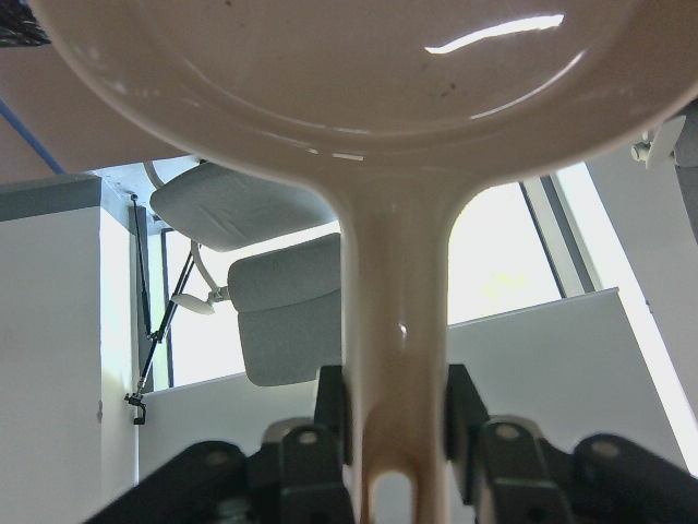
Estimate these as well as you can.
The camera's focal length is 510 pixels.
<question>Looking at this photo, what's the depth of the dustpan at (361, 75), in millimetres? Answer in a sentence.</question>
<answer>The dustpan at (361, 75) has a depth from the camera of 172 millimeters.</answer>
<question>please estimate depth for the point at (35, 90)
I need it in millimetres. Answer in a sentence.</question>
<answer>The depth at the point at (35, 90) is 442 millimeters.</answer>
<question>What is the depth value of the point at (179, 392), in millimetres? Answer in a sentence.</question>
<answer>The point at (179, 392) is at a depth of 1762 millimeters.</answer>
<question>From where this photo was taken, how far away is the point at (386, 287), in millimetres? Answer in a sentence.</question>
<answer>As far as I can tell, the point at (386, 287) is 133 millimeters from the camera.</answer>
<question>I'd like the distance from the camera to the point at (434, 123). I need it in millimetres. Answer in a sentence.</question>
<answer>From the lens, the point at (434, 123) is about 171 millimeters away.</answer>
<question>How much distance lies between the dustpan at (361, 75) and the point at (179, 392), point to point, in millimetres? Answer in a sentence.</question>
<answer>From the dustpan at (361, 75) to the point at (179, 392) it is 1782 millimeters.</answer>
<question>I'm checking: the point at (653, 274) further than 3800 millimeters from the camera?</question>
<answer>No</answer>
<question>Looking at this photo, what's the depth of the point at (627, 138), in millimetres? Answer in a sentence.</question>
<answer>The distance from the camera to the point at (627, 138) comes out to 142 millimeters.</answer>
